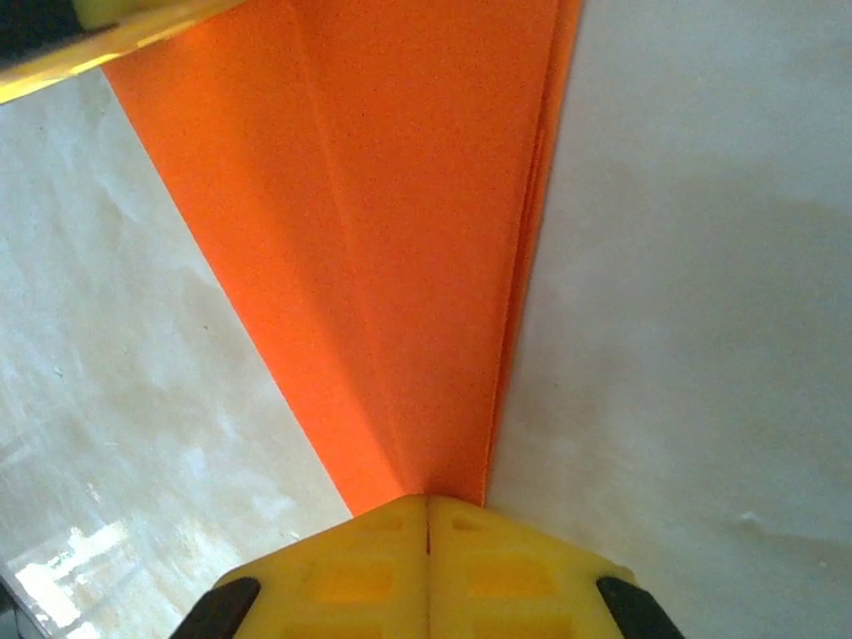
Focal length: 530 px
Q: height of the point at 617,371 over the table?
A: 0.0 cm
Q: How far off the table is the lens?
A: 6.7 cm
